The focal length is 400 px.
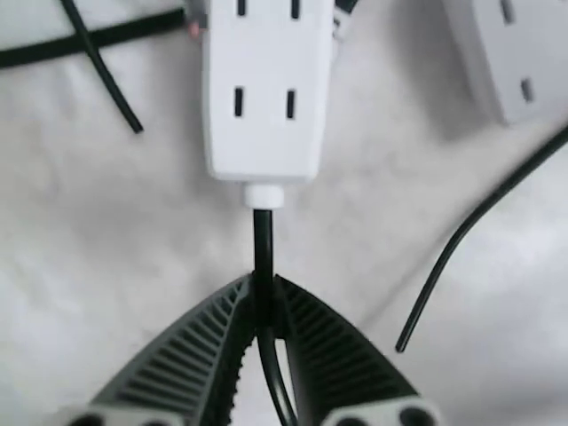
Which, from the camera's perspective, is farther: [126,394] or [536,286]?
[536,286]

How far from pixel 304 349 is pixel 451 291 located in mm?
88

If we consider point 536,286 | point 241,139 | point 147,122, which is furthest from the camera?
point 536,286

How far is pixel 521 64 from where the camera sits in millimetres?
100

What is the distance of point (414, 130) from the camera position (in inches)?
5.10

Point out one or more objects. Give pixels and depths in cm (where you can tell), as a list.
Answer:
- white outlet block [264, 89]: 9.7 cm
- black cord [264, 234]

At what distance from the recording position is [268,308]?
0.121 m

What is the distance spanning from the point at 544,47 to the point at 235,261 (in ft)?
0.380

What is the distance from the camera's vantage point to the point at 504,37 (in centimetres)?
9.7

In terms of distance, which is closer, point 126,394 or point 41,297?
point 126,394

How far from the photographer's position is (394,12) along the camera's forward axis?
0.114 m

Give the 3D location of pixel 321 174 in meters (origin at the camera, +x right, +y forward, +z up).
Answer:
(0.013, 0.137, 0.013)

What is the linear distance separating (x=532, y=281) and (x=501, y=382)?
0.186ft

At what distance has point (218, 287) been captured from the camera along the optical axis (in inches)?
6.29

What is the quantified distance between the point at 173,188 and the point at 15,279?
3.09 inches

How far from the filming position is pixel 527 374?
0.593ft

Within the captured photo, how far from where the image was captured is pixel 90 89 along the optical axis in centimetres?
12.5

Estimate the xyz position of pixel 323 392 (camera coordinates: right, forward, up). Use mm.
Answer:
(8, 84, -38)
